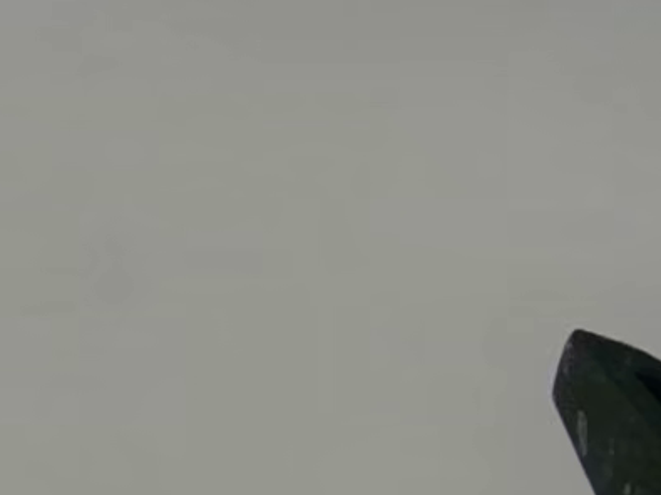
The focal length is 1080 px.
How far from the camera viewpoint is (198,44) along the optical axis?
372mm

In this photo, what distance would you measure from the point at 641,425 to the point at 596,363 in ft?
0.038

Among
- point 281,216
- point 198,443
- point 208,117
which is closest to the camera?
point 198,443

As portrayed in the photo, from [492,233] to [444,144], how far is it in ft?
0.125

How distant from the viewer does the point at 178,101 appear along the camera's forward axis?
0.350m

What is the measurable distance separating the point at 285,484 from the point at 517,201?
11.6 cm

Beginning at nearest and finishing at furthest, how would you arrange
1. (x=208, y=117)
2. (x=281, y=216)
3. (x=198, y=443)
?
(x=198, y=443), (x=281, y=216), (x=208, y=117)

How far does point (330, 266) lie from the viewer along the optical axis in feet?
0.997

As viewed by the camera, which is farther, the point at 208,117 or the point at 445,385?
the point at 208,117

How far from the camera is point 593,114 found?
35.5 centimetres

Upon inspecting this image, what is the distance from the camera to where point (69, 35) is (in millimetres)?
372

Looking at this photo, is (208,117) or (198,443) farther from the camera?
(208,117)

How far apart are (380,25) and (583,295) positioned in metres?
0.127

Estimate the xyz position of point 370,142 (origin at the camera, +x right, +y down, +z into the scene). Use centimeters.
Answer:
(1.0, -3.0, 34.1)

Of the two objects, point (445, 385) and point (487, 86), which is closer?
point (445, 385)

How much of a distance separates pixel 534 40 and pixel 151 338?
0.171 m

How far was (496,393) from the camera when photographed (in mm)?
278

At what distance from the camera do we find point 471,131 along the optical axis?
34.7 centimetres

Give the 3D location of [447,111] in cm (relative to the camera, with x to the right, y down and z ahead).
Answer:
(3.3, -4.0, 35.2)

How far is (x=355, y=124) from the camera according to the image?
347 millimetres

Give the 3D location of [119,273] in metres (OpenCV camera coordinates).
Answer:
(-0.058, 0.007, 0.296)

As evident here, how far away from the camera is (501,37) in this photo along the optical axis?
381mm

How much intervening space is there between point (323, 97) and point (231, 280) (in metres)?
0.083
